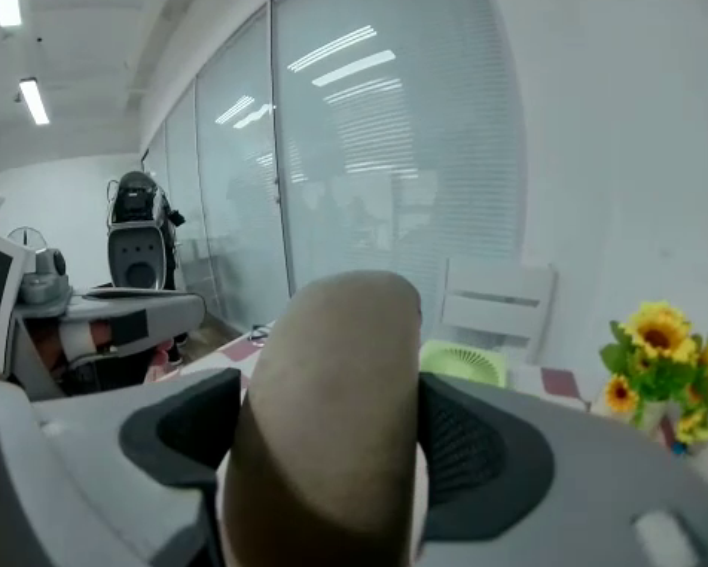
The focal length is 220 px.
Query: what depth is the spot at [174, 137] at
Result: Along the camera's viewing axis, the spot at [174, 137] is 1689 mm out.
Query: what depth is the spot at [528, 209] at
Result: Along the camera's viewing axis, the spot at [528, 209] is 582 mm out.
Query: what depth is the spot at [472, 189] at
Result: Along the camera's viewing axis, the spot at [472, 189] is 669 mm out.
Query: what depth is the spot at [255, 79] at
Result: Along the camera's viewing axis, the spot at [255, 79] is 944 mm out.
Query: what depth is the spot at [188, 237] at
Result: Along the camera's viewing axis, the spot at [188, 237] is 2027 mm out.
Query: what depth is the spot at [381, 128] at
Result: Along the camera's viewing axis, the spot at [381, 128] is 747 mm out.
